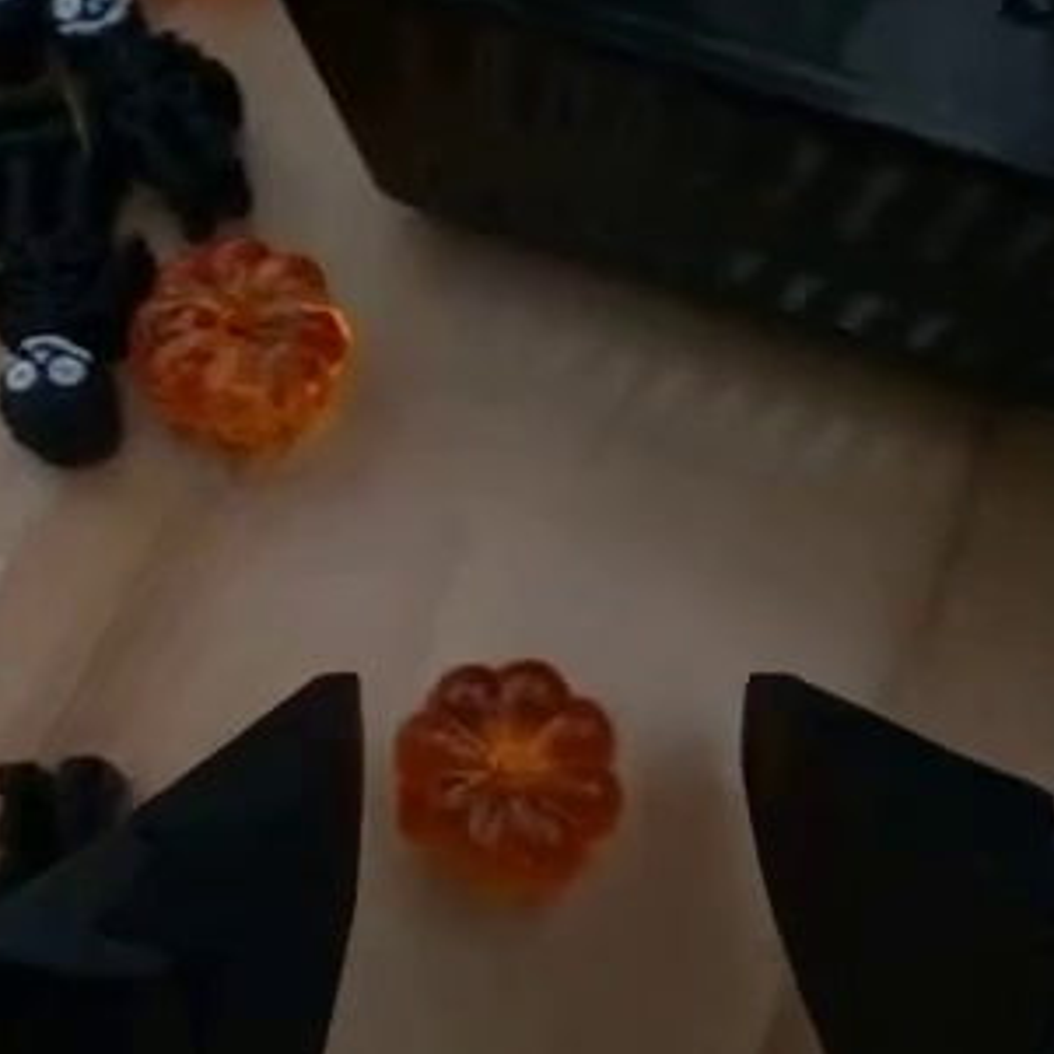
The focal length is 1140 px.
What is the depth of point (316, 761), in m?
0.084
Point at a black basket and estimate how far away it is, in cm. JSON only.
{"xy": [1024, 138], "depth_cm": 8.4}
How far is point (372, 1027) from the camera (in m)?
0.111
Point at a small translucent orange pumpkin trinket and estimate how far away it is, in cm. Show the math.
Location: (505, 751)
Opposite edges: (422, 710), (599, 842)
Size in pixels = √((599 - 422)² + (842 - 710)²) = 221 px
True size ≈ 2.2 cm
Distance = focal length · true size / size in pixels = 1140 · 2.2 / 221 = 11.3 cm
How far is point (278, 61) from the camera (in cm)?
14.7
